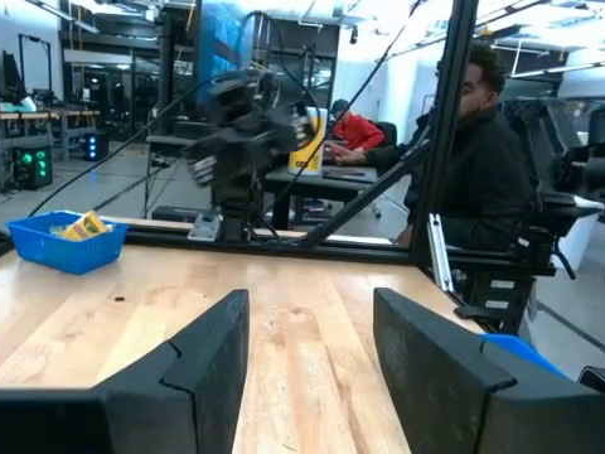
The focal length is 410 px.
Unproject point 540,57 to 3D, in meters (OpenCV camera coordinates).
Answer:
(2.549, -1.827, 4.595)

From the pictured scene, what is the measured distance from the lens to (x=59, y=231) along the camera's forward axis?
0.65 m

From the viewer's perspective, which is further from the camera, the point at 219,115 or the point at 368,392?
the point at 219,115

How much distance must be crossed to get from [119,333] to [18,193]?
4.35 m

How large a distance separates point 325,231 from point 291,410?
1.411ft

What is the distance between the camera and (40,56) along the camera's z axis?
431.0cm

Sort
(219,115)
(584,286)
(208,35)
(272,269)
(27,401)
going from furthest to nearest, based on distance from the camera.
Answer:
(584,286) > (208,35) > (272,269) > (219,115) > (27,401)

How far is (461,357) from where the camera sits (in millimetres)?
69

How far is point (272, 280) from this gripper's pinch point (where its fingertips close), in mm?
537

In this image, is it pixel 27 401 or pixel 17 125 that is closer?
pixel 27 401

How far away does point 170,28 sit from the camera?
4.147ft

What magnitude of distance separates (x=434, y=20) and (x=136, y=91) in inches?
127.77

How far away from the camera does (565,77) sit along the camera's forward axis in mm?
4584

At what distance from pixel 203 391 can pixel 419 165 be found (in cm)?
73.1

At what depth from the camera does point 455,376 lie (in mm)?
68

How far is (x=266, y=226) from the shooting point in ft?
2.64

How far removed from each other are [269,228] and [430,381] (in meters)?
0.73

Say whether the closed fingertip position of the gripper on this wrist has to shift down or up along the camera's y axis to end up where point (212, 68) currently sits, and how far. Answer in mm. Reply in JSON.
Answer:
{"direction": "up", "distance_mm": 527}

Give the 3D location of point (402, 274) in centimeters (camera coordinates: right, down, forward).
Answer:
(17.6, 8.4, 73.8)

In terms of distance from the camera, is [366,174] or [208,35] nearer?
[208,35]

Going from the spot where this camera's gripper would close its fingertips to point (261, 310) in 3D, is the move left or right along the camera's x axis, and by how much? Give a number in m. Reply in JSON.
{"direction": "left", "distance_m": 0.056}

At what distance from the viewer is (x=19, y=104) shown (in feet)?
13.18

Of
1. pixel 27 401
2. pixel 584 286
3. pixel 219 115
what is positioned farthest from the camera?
pixel 584 286

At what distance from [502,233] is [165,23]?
1146mm

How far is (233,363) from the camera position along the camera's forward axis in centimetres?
8.2

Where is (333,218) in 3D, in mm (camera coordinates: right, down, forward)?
(55, -15, 758)

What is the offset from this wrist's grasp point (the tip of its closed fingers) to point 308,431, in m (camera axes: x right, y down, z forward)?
(0.003, 0.151, 0.229)
